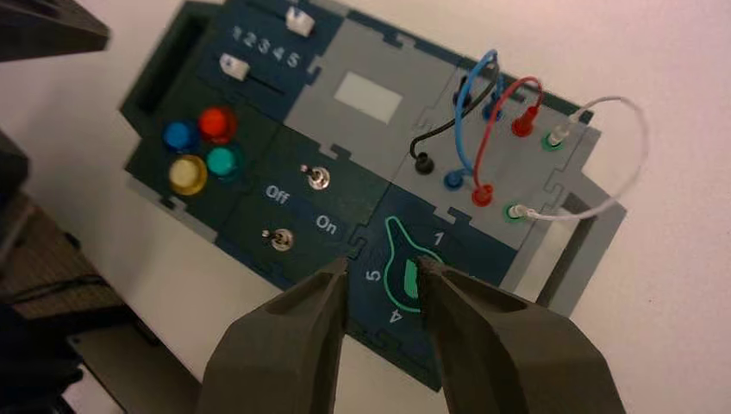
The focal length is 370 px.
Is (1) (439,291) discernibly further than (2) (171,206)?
No

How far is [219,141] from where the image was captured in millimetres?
296

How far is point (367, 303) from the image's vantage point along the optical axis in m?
0.258

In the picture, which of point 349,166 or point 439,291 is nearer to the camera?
point 439,291

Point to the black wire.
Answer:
(437,132)

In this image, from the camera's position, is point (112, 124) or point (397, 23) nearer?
point (397, 23)

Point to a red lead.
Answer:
(494, 116)

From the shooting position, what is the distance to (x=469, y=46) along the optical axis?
35.7 centimetres

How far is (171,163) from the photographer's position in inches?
11.95

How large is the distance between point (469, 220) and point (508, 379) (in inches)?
7.47

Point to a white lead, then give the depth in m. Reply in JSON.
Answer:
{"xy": [645, 142], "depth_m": 0.317}

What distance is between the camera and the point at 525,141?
0.828ft

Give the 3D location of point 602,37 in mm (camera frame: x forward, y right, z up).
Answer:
(335, 223, 158)

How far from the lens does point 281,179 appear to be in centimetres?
28.3

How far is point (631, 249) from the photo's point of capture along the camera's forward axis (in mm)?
309

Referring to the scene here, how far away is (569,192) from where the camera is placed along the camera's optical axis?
242 mm

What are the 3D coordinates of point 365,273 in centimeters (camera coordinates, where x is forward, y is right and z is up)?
(26.1, 0.4, -4.6)

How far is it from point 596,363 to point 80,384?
2.053 ft

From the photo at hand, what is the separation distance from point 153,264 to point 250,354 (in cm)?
38.0

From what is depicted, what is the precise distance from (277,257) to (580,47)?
13.06 inches
